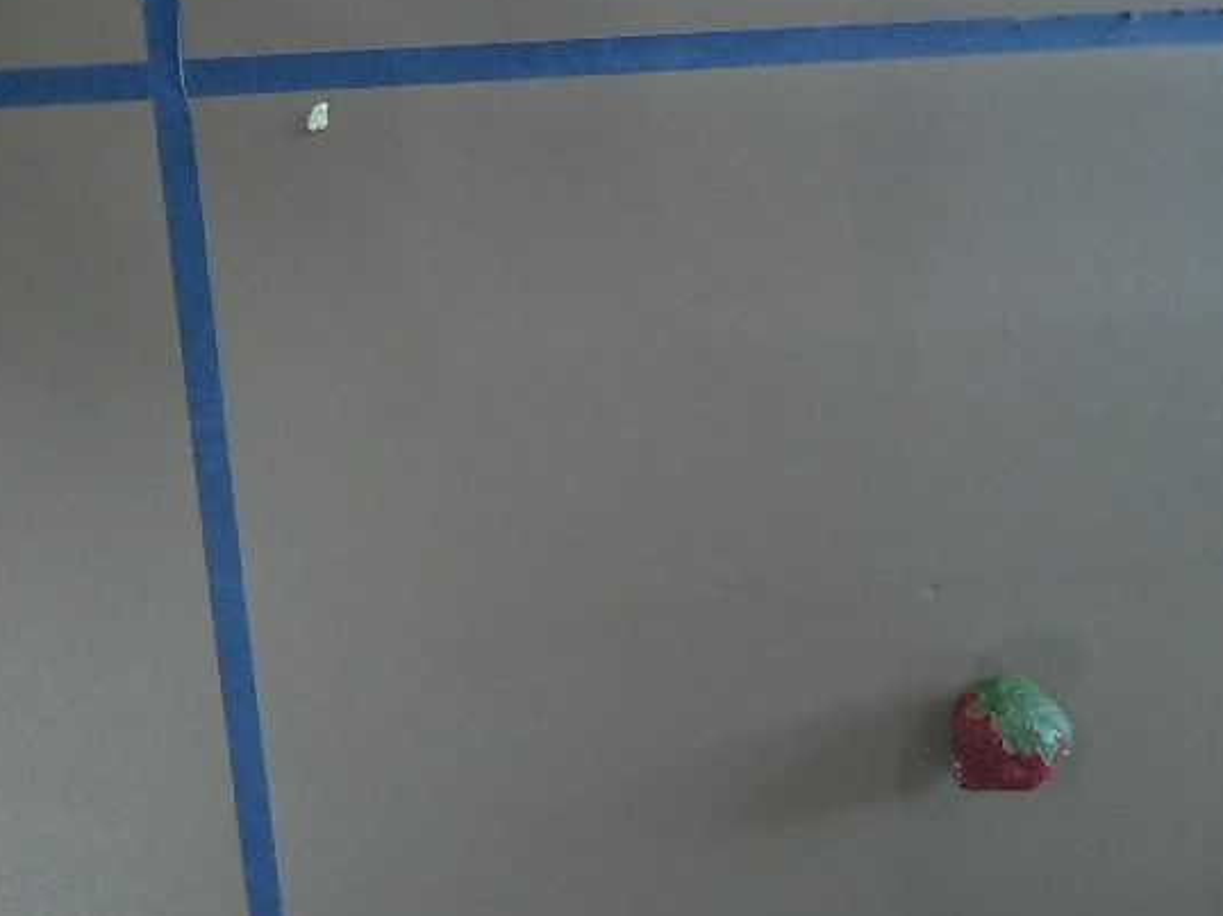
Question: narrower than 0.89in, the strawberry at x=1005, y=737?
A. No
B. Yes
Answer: A

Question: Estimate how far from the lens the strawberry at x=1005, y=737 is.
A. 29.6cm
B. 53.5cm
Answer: A

